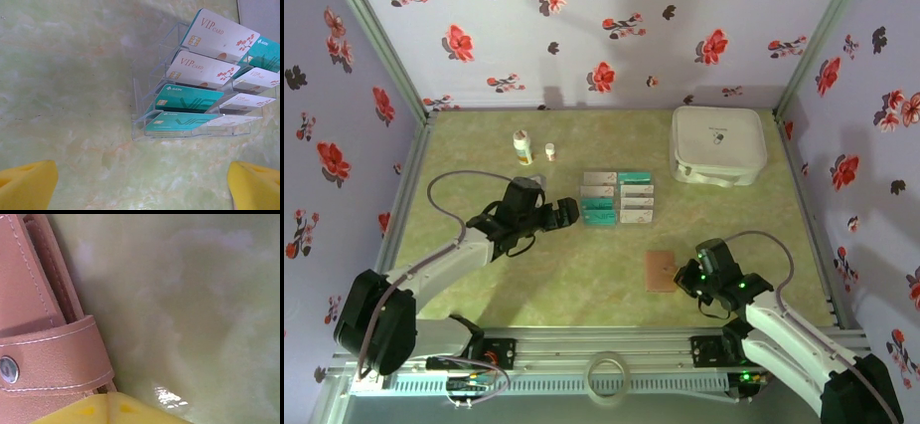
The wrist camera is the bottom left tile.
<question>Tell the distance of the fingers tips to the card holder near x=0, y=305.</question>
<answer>It's 0.050 m.</answer>
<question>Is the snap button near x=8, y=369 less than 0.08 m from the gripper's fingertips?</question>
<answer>Yes</answer>
